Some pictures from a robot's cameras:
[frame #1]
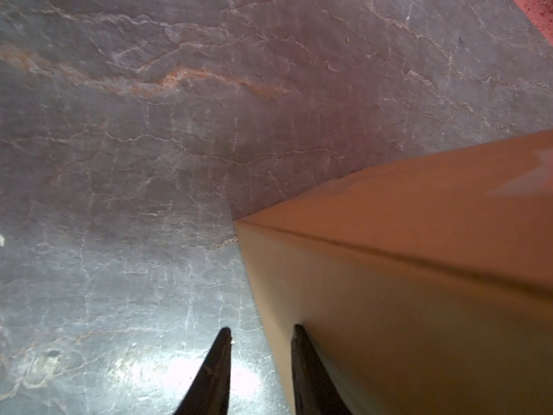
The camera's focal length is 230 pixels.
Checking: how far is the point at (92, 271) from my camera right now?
~0.129m

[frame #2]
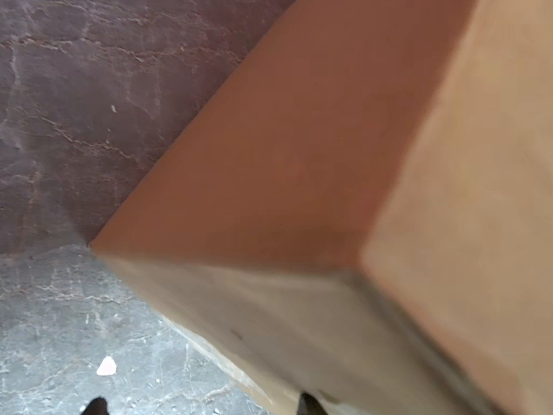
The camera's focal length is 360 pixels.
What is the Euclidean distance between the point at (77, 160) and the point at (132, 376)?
~0.105m

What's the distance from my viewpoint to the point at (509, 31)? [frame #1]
~0.302m

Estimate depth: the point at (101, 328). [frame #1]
~0.131m

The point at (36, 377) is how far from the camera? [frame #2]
~0.147m

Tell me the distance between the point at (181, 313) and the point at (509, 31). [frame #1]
~0.459m

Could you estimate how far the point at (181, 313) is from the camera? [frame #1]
~0.150m

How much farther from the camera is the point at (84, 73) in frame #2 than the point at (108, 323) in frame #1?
0.036m

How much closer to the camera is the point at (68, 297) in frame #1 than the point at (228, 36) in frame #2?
0.097m

